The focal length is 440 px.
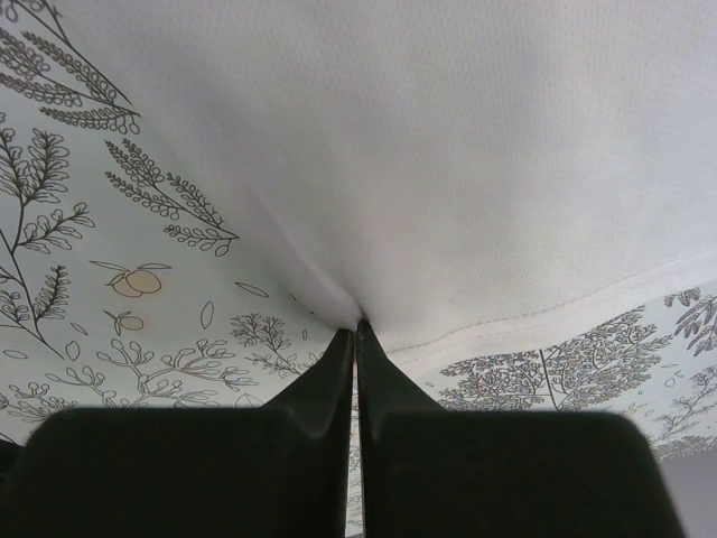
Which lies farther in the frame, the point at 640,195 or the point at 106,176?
the point at 640,195

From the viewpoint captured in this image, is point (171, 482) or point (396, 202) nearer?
point (171, 482)

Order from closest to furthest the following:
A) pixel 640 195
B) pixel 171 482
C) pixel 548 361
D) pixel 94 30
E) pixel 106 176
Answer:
1. pixel 171 482
2. pixel 94 30
3. pixel 106 176
4. pixel 640 195
5. pixel 548 361

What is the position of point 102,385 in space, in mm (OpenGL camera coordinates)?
(-93, -40, -158)

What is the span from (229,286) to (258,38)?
0.069 meters

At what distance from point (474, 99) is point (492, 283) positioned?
0.204ft

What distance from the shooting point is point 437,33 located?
0.084 m

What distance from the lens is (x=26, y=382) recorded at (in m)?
0.151

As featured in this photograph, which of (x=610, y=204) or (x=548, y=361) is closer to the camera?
(x=610, y=204)

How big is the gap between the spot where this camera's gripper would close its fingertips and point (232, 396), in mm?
62

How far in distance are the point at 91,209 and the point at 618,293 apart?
16.0 centimetres

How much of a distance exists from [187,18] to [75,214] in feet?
0.180

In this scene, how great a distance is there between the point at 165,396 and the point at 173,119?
4.63 inches

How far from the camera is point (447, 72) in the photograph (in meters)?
0.089

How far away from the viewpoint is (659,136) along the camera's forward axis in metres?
0.106

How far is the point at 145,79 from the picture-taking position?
0.272ft

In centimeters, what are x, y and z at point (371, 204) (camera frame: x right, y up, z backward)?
(0.3, 1.8, -11.1)

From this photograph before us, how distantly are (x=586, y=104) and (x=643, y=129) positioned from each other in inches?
0.73

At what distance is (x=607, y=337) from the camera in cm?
17.4

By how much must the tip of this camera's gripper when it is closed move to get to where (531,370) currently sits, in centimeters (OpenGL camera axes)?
(7.5, -2.2, -3.7)

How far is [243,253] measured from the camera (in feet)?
0.389

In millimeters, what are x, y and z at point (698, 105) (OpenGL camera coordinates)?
(79, 39, -101)

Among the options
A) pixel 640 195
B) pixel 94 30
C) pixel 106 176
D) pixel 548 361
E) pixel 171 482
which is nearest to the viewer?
pixel 171 482

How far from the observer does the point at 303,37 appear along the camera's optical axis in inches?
3.20

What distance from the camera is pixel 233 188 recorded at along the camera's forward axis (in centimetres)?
10.3

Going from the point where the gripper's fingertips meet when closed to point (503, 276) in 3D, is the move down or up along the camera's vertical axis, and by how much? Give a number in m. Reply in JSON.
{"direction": "up", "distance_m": 0.018}

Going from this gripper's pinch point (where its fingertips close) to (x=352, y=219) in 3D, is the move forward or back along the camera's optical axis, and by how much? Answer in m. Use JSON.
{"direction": "back", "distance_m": 0.035}
